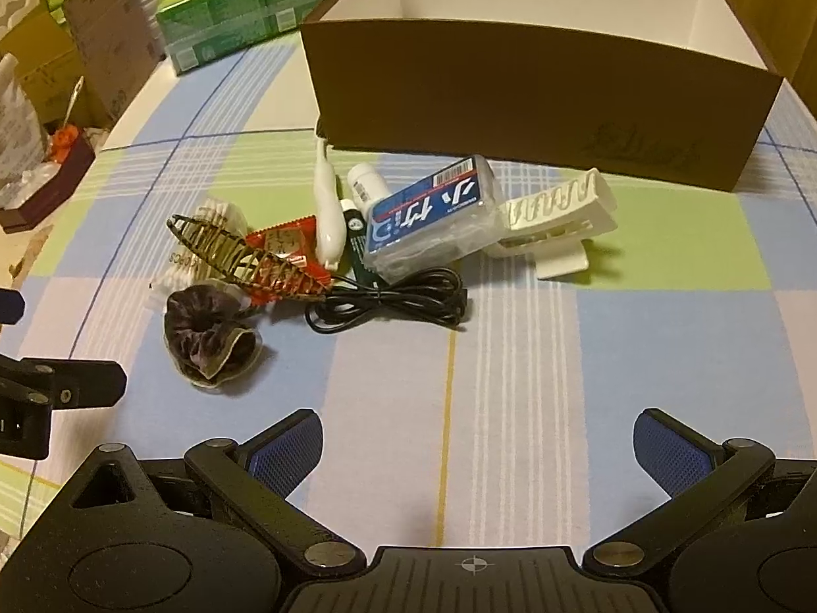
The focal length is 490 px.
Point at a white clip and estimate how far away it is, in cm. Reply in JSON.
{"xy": [557, 228], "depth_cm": 28.4}
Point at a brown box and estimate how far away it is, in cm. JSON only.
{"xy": [541, 103], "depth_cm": 32.3}
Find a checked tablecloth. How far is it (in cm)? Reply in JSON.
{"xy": [607, 366], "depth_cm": 27.4}
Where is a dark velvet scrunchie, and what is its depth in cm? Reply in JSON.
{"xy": [212, 343], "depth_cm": 24.6}
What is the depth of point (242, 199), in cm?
36.1
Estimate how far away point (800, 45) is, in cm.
71.2
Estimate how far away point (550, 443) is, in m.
0.25
